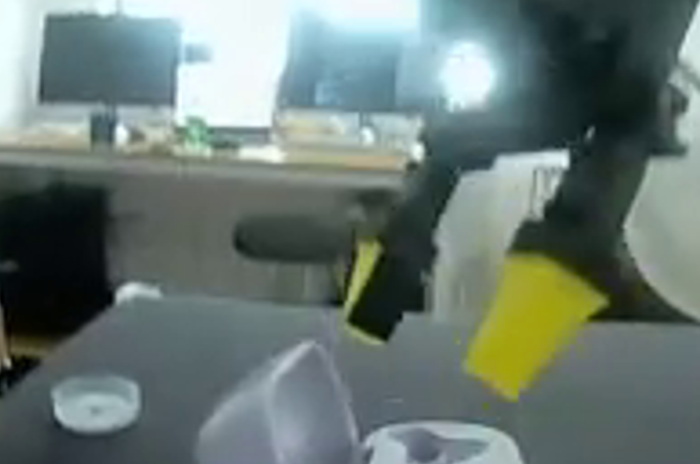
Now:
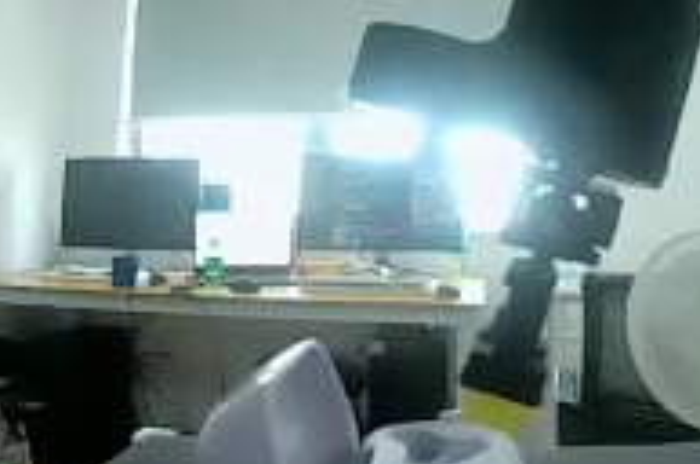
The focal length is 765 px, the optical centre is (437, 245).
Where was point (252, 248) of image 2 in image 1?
[233, 106]
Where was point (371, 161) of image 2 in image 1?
[362, 25]
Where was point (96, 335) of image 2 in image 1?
[72, 193]
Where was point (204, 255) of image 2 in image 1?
[186, 114]
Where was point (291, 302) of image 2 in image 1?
[272, 164]
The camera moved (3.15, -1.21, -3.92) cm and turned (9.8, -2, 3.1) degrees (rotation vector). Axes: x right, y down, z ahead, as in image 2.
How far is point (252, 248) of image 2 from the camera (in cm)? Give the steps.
In image 1: (233, 106)
Lens distortion: too large to triangulate
Depth ≈ 248.6 cm
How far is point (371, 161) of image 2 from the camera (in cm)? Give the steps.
In image 1: (362, 25)
Lens distortion: too large to triangulate
Depth ≈ 230.4 cm
